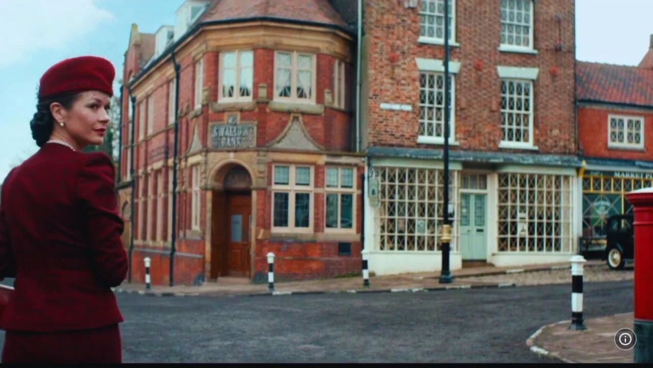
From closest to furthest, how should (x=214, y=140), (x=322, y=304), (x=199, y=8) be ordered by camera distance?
(x=322, y=304)
(x=214, y=140)
(x=199, y=8)

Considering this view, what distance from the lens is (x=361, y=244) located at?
82.1 feet

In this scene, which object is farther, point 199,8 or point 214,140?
point 199,8

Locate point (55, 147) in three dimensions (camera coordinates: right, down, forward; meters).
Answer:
(-0.99, -0.13, 3.22)

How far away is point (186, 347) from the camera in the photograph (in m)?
10.1

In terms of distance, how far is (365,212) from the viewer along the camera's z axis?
25062 millimetres

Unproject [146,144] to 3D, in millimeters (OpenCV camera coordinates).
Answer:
(-7118, -1545, 35031)

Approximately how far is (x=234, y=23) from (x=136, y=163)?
44.6 ft

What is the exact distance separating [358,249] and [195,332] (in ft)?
44.5

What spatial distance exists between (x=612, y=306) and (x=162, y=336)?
723 centimetres

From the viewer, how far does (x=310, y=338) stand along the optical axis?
11.0 m

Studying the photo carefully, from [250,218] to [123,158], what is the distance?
58.7ft

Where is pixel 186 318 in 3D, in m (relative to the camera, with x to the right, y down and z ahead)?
(-2.20, 2.10, 13.90)

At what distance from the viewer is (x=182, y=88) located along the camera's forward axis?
95.8 feet

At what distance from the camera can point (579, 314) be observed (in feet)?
36.6

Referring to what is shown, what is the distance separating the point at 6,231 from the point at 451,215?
22.5m

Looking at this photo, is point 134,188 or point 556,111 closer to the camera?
point 556,111

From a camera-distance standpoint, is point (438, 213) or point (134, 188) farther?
point (134, 188)

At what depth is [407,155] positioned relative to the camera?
25.2 metres

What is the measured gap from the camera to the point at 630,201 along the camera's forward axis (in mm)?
7102

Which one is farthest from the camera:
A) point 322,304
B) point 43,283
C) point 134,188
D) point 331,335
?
point 134,188

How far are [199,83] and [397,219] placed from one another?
24.0 feet

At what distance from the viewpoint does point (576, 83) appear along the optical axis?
28.7m
